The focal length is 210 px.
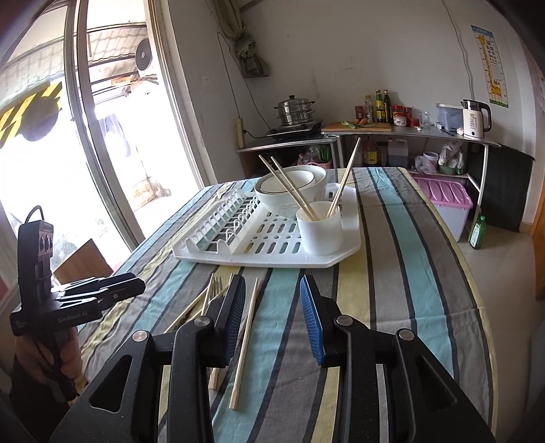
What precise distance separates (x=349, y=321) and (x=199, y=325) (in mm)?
60

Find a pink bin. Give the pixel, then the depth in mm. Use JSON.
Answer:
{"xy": [443, 198], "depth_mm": 984}

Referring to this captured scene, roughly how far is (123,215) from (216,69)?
118.5 centimetres

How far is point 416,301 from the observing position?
21.0 cm

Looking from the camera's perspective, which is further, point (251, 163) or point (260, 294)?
point (251, 163)

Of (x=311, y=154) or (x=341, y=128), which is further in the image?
(x=311, y=154)

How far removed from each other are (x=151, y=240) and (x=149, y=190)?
11.909 feet

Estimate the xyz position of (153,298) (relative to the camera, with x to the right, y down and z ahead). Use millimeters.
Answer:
(-216, 128, 327)

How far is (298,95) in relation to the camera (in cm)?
147.7

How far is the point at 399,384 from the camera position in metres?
0.046

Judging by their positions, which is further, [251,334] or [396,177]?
[396,177]

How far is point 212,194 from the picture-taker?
0.712 metres

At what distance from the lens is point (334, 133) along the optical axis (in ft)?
3.697

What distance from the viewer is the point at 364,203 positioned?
0.434m

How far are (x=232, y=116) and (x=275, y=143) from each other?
41.5cm

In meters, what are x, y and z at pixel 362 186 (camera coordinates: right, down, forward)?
(0.240, -0.110, 0.503)

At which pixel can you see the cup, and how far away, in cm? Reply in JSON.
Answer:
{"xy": [320, 227], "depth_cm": 28.9}

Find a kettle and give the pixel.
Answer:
(475, 118)

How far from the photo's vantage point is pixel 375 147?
52.48 inches

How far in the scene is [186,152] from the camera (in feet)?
4.209
